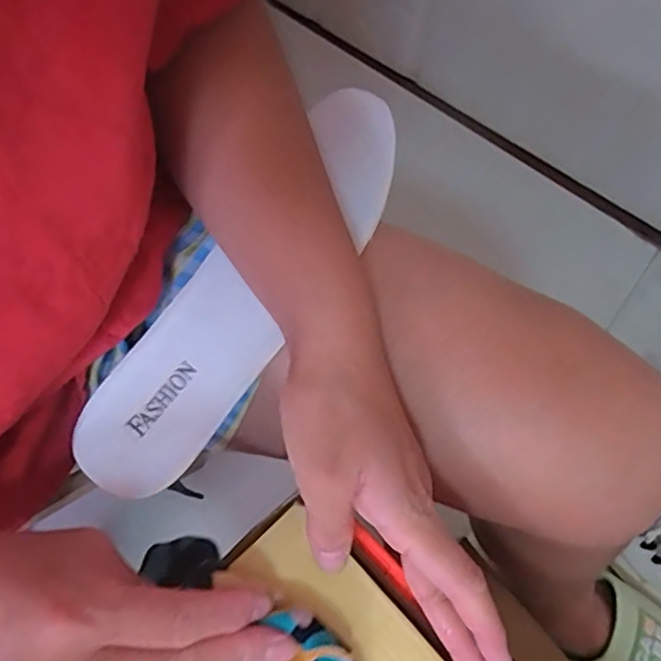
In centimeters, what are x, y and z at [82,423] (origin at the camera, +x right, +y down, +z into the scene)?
(-12.1, 4.5, 30.6)

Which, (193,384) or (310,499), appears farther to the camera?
(193,384)

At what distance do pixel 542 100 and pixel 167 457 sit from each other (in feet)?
2.546

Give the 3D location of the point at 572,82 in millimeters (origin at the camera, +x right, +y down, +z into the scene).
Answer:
(315, -324, 818)

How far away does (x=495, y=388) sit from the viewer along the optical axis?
283 millimetres

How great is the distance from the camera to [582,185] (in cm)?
91.1

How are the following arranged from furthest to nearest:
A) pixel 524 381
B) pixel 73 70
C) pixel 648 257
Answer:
pixel 648 257
pixel 524 381
pixel 73 70

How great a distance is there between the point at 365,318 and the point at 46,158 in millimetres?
138

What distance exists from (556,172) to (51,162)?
2.758 feet

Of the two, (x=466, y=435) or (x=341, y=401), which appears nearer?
(x=341, y=401)

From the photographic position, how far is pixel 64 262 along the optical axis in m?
0.244

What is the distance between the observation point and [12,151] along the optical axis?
8.48 inches

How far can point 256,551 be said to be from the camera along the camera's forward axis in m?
0.293

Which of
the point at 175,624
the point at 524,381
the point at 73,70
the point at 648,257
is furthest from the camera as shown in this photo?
the point at 648,257

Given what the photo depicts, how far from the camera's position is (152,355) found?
0.321 m

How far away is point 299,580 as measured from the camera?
0.288 m

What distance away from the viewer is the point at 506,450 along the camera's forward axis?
0.288 meters

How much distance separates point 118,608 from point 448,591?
0.423 ft

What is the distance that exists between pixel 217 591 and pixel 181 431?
76 millimetres

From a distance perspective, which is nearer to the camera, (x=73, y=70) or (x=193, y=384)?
(x=73, y=70)

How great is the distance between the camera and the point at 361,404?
255mm

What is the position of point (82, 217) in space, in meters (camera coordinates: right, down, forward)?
(-0.093, -0.042, 0.234)

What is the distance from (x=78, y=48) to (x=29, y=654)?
0.203 meters
